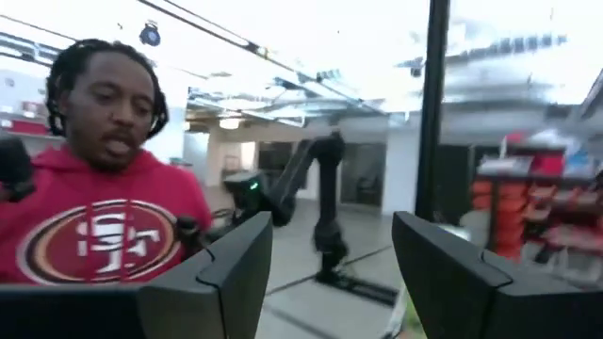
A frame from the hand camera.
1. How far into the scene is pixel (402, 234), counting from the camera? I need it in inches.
Estimated at 3.7 in.
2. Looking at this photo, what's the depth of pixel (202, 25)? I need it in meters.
Roughly 3.794 m from the viewpoint.
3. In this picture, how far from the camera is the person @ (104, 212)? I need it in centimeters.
About 55.2 cm from the camera.
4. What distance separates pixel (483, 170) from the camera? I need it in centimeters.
Pixel (483, 170) sits about 237.5 cm away.
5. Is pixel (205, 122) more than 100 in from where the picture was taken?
yep
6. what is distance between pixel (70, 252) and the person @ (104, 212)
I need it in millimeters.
They're about 82 mm apart.
